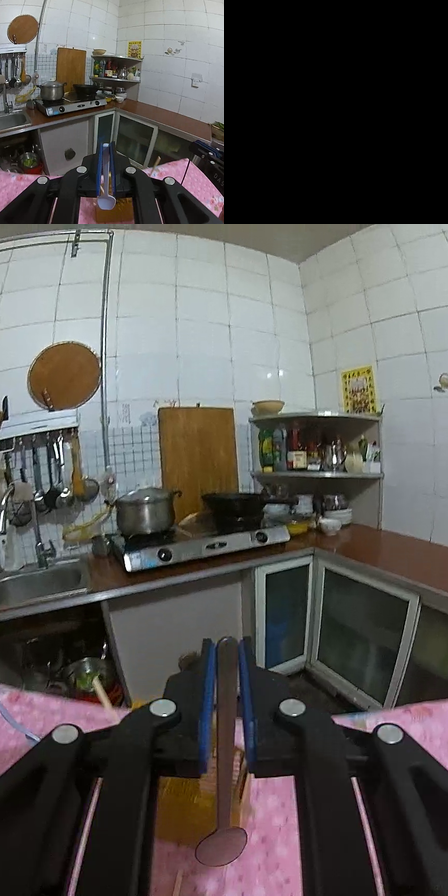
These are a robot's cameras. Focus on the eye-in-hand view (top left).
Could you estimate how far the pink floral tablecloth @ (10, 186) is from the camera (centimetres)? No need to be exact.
Its depth is about 30 centimetres.
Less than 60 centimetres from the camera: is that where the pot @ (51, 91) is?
no
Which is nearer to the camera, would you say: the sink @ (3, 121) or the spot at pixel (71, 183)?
The spot at pixel (71, 183) is nearer.
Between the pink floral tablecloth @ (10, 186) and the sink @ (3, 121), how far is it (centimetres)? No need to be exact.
About 76 centimetres apart.
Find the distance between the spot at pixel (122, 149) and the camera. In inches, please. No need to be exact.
Approximately 62 inches.
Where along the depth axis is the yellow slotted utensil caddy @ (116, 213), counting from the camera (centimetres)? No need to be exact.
Close to 26 centimetres.
